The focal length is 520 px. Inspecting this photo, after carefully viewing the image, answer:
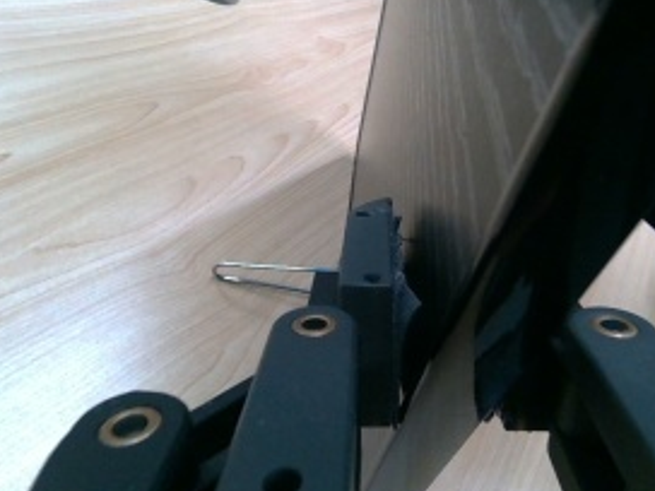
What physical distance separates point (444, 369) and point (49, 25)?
0.378m

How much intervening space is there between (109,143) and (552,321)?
1.000ft

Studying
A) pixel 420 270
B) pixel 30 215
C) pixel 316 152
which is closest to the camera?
pixel 420 270

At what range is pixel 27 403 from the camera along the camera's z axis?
0.225 meters

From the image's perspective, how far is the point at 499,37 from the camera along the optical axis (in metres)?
0.070

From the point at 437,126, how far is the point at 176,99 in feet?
0.968

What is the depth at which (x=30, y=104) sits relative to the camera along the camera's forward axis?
313 mm

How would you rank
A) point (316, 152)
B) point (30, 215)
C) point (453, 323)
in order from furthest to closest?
point (316, 152), point (30, 215), point (453, 323)

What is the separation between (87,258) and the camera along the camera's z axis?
271 mm

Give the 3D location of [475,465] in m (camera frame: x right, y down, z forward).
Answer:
(0.085, 0.126, 0.292)

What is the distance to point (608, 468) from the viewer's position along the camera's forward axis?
68 millimetres

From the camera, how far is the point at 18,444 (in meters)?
0.215

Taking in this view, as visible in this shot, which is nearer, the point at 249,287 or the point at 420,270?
the point at 420,270

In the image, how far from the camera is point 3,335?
0.773 ft

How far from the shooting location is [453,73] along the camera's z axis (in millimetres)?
95

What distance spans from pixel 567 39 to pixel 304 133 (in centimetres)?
36.1

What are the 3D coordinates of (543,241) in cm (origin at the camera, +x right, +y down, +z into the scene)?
(2.6, 0.0, 6.2)

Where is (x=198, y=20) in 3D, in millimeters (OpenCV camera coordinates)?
(-103, -182, 430)

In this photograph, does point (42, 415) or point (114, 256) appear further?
point (114, 256)

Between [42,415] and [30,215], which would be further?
[30,215]

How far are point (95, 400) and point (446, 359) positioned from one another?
20.0 centimetres

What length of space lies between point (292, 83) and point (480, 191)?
15.28 inches

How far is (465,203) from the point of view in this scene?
7.7cm
